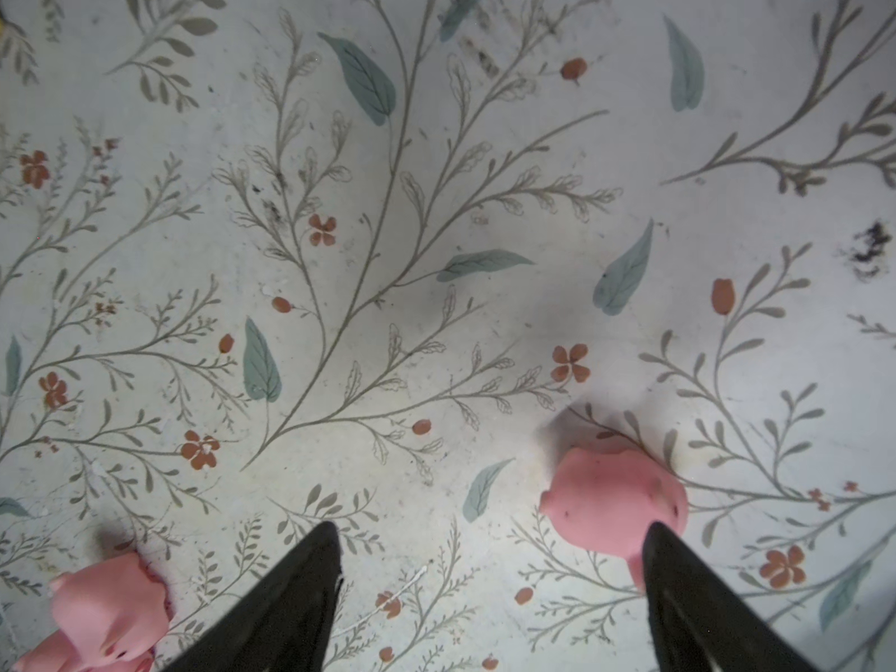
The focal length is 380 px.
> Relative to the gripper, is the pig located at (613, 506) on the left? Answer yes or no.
No.
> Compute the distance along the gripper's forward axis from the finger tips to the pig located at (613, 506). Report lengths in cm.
1.9cm.
